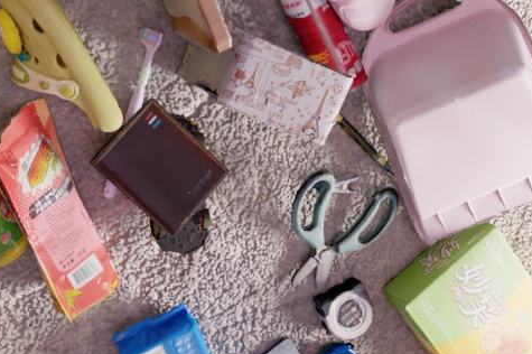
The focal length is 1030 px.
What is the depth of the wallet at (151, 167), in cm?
109.5
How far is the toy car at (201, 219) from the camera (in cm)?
113.3
